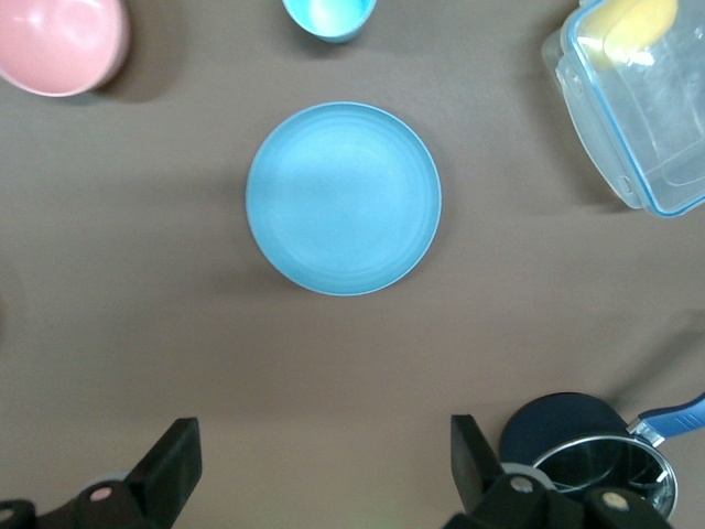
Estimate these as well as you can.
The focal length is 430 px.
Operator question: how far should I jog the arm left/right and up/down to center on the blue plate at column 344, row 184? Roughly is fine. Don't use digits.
right zero inches, up four inches
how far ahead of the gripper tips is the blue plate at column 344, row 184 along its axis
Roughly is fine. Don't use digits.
twelve inches
